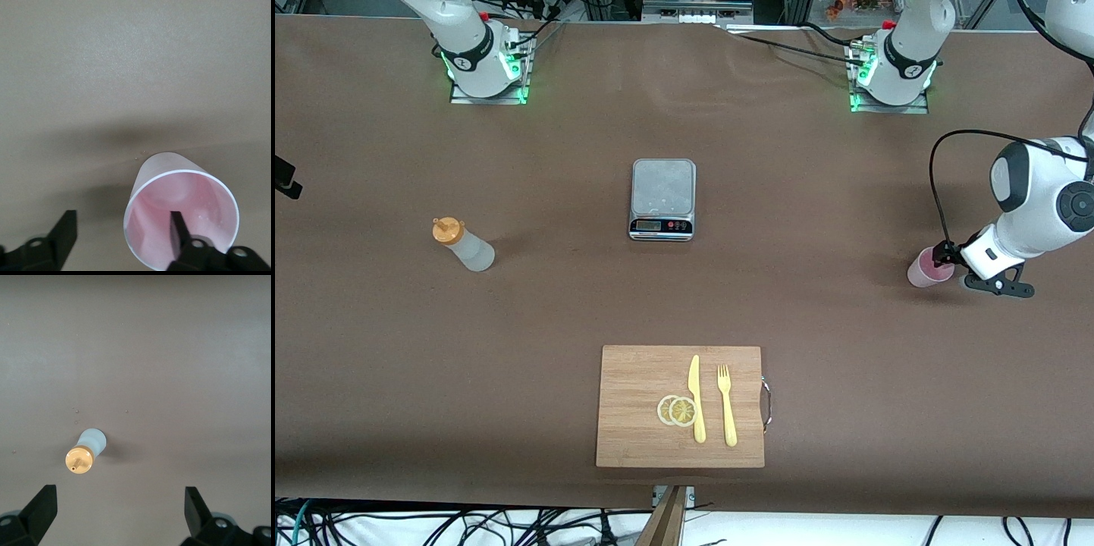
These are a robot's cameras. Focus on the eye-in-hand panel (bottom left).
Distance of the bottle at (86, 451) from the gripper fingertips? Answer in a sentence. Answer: The gap from the gripper tips to the bottle at (86, 451) is around 27.6 cm.
